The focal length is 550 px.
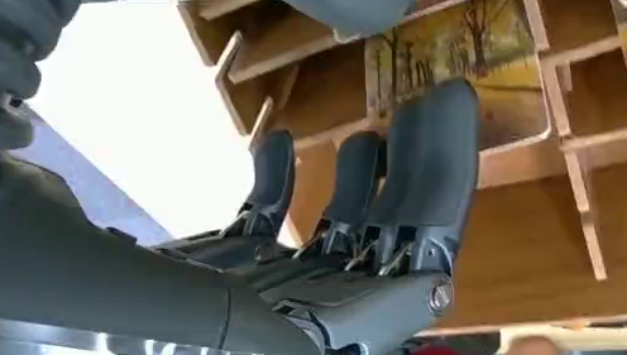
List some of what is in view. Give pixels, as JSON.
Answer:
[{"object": "cards", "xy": [459, 67]}]

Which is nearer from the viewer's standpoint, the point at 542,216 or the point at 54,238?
the point at 54,238

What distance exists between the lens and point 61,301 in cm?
7.4

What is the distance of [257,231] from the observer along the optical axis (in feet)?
0.535

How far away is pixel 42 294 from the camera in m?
0.073

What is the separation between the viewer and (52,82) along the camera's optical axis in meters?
0.350

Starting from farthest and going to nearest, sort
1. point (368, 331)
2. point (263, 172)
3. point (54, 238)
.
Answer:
point (263, 172) → point (368, 331) → point (54, 238)

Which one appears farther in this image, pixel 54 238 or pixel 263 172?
pixel 263 172

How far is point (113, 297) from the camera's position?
7.8cm

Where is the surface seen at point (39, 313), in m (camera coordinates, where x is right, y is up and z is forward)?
(-0.033, -0.017, 0.072)

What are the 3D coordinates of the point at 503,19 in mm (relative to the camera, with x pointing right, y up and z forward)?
(55, 46, 150)

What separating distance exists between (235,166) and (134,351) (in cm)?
30.8

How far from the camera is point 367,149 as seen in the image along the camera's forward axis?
6.33 inches

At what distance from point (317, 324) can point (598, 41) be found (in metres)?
0.102

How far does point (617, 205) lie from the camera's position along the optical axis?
0.620ft

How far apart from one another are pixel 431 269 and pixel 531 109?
5.2 centimetres

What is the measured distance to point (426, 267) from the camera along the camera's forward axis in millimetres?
128
